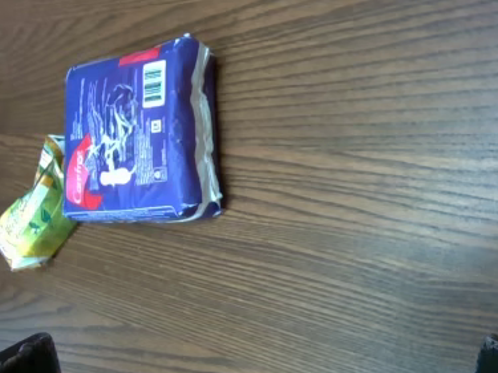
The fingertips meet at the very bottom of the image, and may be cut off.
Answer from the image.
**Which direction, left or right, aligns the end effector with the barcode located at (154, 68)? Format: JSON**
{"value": "left"}

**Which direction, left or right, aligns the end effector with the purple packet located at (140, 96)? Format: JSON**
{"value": "left"}

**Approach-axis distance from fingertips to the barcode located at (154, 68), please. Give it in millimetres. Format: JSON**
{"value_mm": 243}

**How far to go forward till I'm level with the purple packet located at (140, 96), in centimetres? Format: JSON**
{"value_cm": 23.8}

